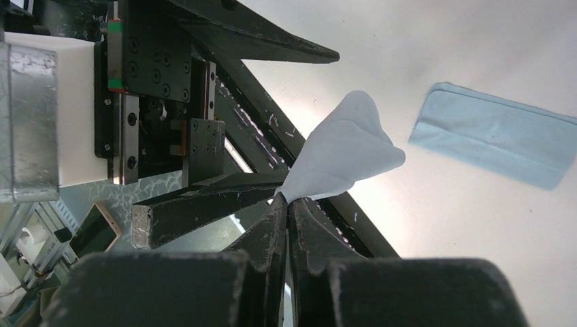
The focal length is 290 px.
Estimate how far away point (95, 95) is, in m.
0.12
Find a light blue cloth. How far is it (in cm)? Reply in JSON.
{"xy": [509, 137], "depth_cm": 27.9}
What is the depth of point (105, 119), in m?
0.13
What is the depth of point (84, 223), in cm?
57.2
